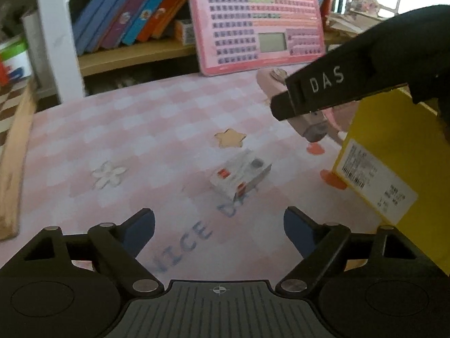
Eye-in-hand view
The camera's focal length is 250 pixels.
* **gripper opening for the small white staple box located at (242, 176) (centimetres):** 3
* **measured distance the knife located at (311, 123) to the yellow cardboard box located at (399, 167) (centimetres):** 10
